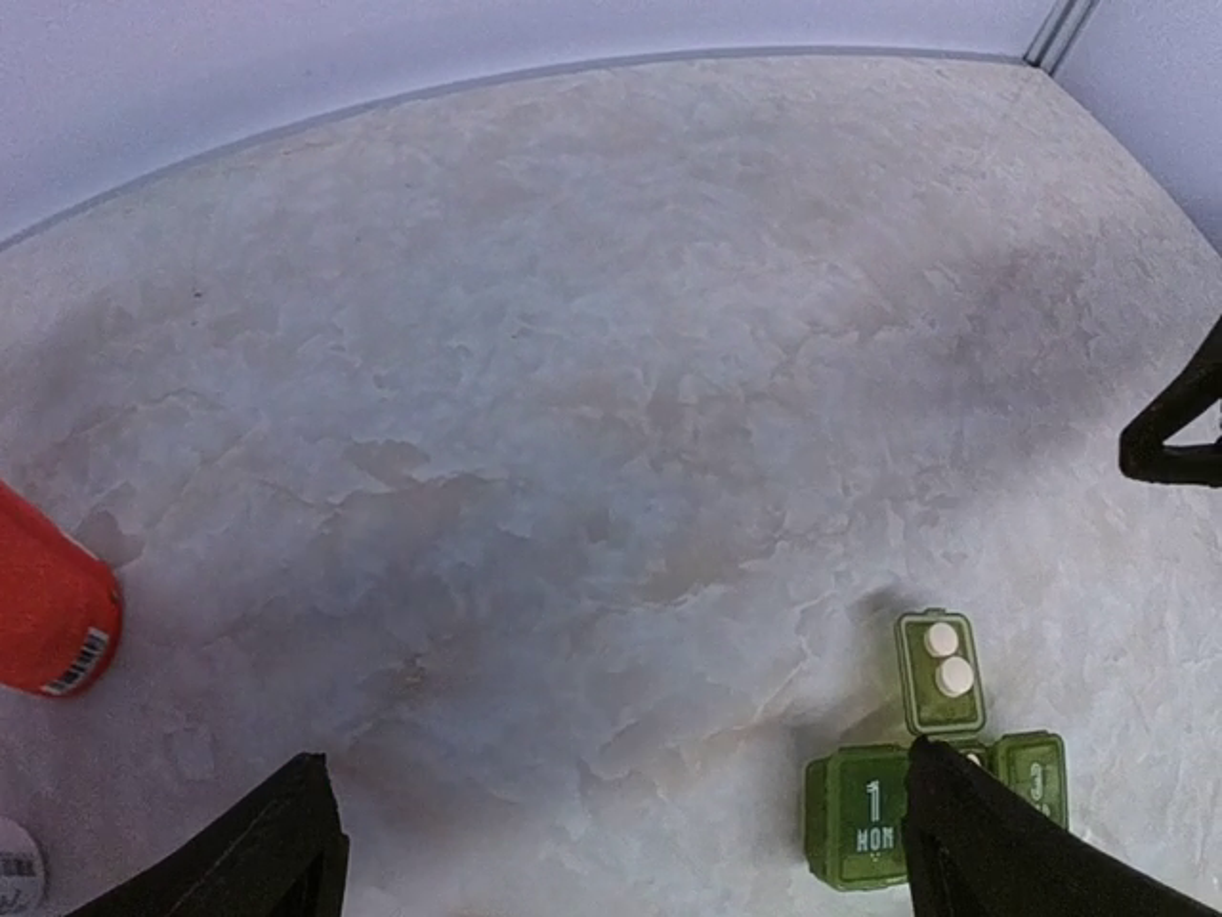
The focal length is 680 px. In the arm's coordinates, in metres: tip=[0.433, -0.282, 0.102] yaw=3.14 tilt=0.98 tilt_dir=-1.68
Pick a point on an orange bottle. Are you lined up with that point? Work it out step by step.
Orange bottle: at (62, 606)
Where the gripper would land if lowered vertically: (571, 799)
Error right in the picture ≈ -0.147 m
Error up in the picture ≈ 0.035 m
Picture right, in the arm's axes = (cos(yaw), sin(yaw)) = (cos(3.14), sin(3.14)) = (-1.000, 0.002)
Picture up, in the arm's axes = (-sin(yaw), cos(yaw)) = (-0.002, -1.000)
Move = error right · picture right + error up · picture up = -0.147 · (-1.000, 0.002) + 0.035 · (-0.002, -1.000) = (0.147, -0.035) m
New position = tip + move = (0.433, -0.282) + (0.147, -0.035) = (0.580, -0.317) m
Length of the move = √(0.147² + (-0.035)²) = 0.151 m
Lined up (within 0.02 m)? 0.151 ≥ 0.02, so no
